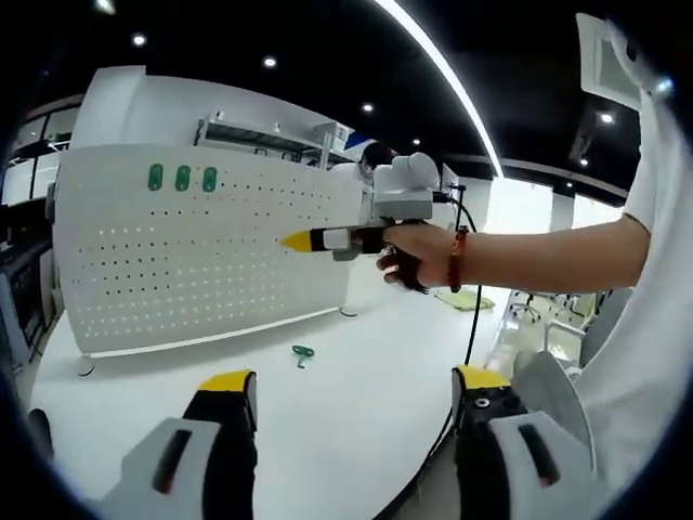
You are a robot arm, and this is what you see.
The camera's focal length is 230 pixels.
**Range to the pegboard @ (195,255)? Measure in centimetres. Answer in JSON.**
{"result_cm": 33.9}

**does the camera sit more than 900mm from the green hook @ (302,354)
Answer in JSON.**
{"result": false}

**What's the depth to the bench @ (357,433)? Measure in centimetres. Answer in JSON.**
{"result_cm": 25.1}

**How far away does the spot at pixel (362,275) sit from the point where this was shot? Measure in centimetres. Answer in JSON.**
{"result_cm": 104.5}

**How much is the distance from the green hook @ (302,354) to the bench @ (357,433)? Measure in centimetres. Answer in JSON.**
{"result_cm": 20.3}

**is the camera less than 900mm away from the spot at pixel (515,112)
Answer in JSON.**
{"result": false}

